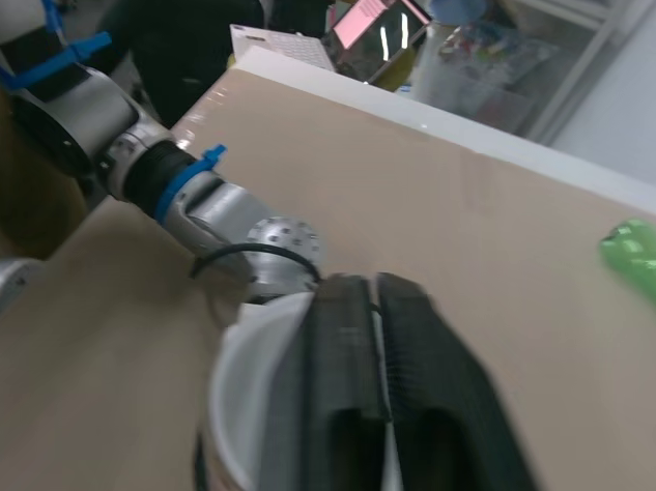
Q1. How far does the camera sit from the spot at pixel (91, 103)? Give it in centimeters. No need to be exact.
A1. 29 cm

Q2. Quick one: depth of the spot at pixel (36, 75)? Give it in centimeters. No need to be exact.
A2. 28 cm

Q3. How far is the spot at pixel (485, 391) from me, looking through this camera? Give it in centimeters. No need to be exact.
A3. 6 cm

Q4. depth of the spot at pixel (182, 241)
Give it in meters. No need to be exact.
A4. 0.31 m

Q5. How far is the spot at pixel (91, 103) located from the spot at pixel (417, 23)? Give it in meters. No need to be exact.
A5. 0.82 m

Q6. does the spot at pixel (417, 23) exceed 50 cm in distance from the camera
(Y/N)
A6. Y

